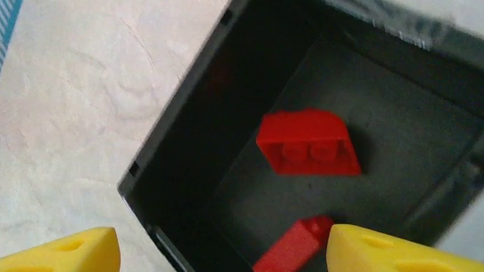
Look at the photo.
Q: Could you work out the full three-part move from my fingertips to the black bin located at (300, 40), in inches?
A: 1.9 inches to the right, 0.8 inches up, 5.3 inches forward
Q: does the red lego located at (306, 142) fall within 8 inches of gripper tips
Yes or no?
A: yes
